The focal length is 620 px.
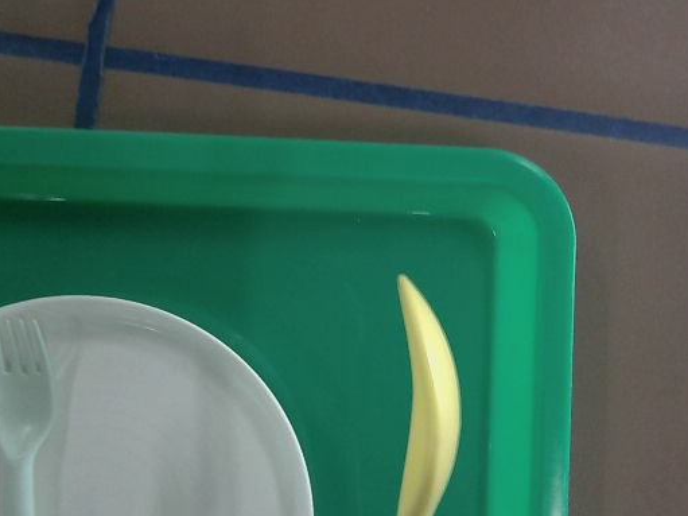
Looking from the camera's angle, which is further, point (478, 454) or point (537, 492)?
point (478, 454)

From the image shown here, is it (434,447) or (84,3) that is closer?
(434,447)

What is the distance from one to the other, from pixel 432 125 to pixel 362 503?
0.555 ft

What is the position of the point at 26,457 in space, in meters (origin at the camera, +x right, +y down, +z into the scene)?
(-0.128, 0.080, 0.252)

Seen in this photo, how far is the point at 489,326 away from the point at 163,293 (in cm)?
14.3

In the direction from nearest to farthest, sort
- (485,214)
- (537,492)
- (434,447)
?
(434,447), (537,492), (485,214)

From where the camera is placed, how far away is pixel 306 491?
247 millimetres

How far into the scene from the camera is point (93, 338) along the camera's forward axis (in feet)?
0.860

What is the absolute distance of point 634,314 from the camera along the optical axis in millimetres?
280

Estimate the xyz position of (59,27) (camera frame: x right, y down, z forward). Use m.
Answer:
(-0.122, -0.099, 0.276)

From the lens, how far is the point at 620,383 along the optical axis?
0.914 ft

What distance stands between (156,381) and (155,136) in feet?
0.331

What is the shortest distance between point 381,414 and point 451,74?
154mm

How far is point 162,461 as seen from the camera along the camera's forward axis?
262 mm

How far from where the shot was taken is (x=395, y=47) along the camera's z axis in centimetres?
28.1

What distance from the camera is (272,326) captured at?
0.894ft

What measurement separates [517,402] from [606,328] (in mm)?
59

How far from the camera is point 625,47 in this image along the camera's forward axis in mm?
285

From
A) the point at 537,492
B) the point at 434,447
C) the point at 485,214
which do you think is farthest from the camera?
the point at 485,214

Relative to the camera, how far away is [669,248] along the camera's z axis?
0.926 ft

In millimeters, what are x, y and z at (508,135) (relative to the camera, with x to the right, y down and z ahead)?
(74, -55, 281)

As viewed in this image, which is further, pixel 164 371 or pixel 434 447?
pixel 164 371

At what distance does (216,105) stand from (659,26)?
0.205 metres
